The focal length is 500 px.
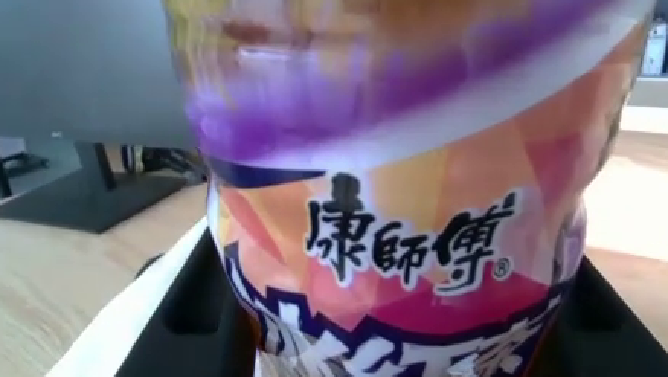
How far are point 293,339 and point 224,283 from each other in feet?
0.065

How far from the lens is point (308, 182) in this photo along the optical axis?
0.062 m

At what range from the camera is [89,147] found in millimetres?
730

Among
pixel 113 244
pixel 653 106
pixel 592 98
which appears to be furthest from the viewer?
pixel 113 244

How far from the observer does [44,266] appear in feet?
1.872

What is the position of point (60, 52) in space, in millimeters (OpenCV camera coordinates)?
(-360, -178, 668)

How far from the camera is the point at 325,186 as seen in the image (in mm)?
61

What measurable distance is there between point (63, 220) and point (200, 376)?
691mm

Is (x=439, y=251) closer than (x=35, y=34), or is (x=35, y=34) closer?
(x=439, y=251)

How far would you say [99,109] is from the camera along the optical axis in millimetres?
668

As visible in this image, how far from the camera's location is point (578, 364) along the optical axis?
73mm

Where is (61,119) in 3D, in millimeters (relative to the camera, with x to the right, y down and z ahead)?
(-374, -94, 696)

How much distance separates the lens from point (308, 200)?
6.3 centimetres

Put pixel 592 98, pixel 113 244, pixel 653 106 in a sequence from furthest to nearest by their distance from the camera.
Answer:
pixel 113 244 > pixel 653 106 > pixel 592 98

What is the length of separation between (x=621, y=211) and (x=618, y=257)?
0.164ft

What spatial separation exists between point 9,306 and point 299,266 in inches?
21.54

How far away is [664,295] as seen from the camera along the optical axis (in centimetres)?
44.7

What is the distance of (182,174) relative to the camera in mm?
809

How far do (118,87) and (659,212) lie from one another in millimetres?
635

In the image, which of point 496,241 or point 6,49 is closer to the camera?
point 496,241

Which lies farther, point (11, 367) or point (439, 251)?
point (11, 367)

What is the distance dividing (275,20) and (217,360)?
0.163 feet

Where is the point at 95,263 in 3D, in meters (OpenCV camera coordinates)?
(-0.271, 0.085, 0.571)
